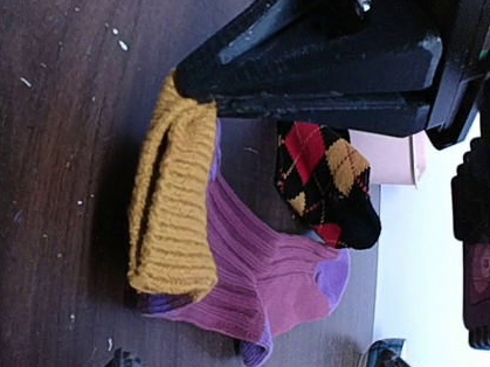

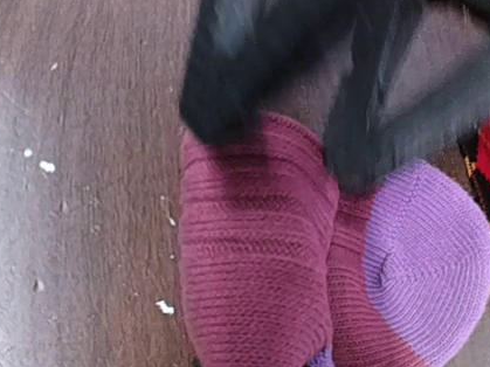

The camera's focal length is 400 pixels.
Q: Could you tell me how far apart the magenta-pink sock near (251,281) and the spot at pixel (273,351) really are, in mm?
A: 15 mm
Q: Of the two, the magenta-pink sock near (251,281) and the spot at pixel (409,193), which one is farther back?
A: the spot at pixel (409,193)
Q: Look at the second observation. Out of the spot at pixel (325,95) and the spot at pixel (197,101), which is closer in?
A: the spot at pixel (197,101)
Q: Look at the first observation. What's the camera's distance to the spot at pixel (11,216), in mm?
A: 113 mm
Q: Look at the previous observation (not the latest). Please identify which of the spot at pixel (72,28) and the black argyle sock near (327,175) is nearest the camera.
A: the spot at pixel (72,28)
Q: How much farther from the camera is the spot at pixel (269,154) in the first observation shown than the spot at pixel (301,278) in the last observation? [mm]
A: 196 mm
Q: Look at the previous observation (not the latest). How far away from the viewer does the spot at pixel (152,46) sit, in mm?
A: 172 mm
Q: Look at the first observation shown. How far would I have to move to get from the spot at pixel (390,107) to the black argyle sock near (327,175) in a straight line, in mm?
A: 157 mm
